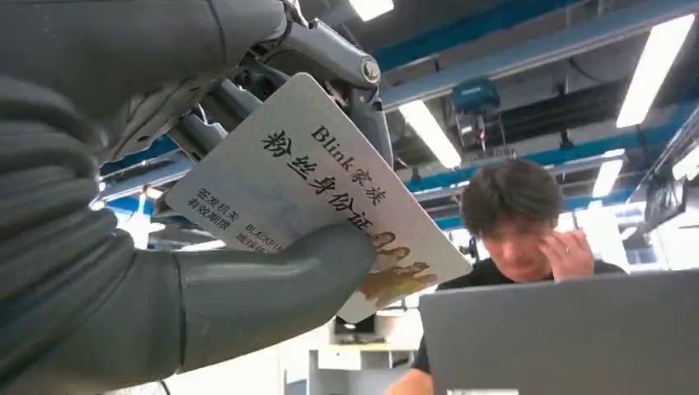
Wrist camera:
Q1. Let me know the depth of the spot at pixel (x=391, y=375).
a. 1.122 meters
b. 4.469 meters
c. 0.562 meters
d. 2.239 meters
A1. d. 2.239 meters

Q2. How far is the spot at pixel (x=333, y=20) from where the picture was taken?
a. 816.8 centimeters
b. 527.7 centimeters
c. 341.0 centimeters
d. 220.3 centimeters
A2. d. 220.3 centimeters

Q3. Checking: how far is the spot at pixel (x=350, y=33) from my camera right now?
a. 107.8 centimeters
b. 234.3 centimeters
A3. b. 234.3 centimeters

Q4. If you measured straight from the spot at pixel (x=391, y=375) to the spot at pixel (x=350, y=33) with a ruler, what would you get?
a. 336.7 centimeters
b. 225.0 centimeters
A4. b. 225.0 centimeters

